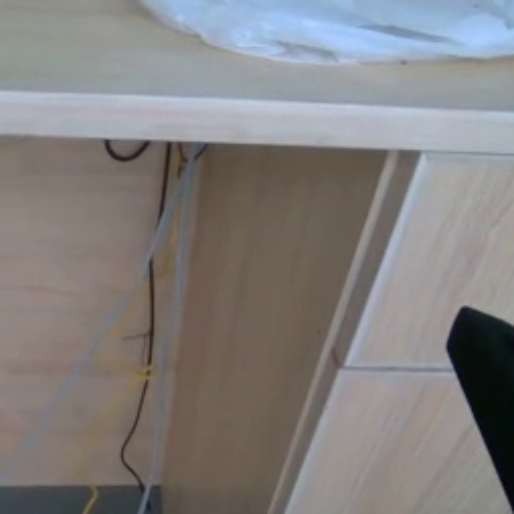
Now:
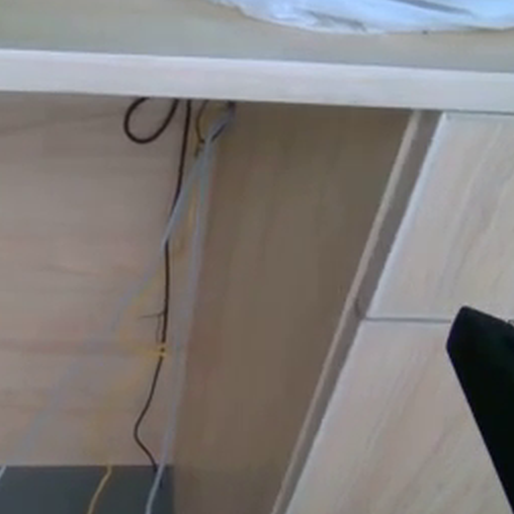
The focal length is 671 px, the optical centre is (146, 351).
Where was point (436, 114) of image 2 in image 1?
[414, 154]
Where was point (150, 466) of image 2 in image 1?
[138, 487]
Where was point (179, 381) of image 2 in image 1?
[167, 402]
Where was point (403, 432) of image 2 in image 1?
[389, 480]
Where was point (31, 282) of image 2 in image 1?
[13, 302]
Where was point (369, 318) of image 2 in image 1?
[347, 367]
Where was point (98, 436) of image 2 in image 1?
[85, 456]
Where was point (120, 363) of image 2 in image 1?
[106, 383]
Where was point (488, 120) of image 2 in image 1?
[473, 160]
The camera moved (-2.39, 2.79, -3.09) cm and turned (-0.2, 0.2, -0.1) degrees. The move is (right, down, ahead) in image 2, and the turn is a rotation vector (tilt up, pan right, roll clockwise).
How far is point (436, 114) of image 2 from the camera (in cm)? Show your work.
In image 1: (414, 154)
Lens distortion: small
Without the rotation = (414, 154) rotated by (0.2, -0.2, 0.1) degrees = (412, 152)
Parallax in y = 152 - 114 = 38 px
Pixels from centre = 152 - 351 = -199 px
Depth = (focal length * move down - pixels from centre * move ahead) / parallax = (671 * 2.79 - (-199) * (-3.09)) / 38 = (1872.09 - 614.91) / 38 = 1257.18 / 38 = 33.1 cm
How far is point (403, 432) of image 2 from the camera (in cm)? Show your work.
In image 1: (389, 480)
Lens distortion: small
Without the rotation = (389, 480) rotated by (0.2, -0.2, 0.1) degrees = (386, 478)
Parallax in y = 478 - 432 = 46 px
Pixels from centre = 478 - 351 = 127 px
Depth = (focal length * move down - pixels from centre * move ahead) / parallax = (671 * 2.79 - 127 * (-3.09)) / 46 = (1872.09 - (-392.43)) / 46 = 2264.52 / 46 = 49.2 cm
